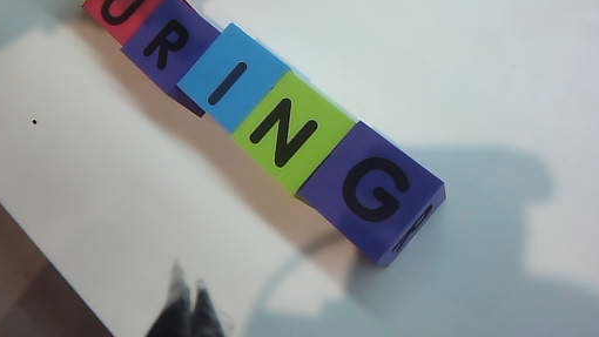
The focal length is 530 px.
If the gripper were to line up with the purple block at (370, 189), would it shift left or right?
Right.

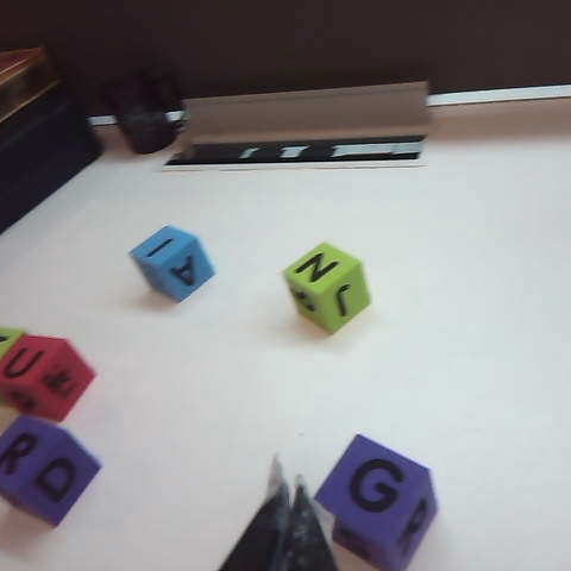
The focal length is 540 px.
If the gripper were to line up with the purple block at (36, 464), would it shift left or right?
Left.

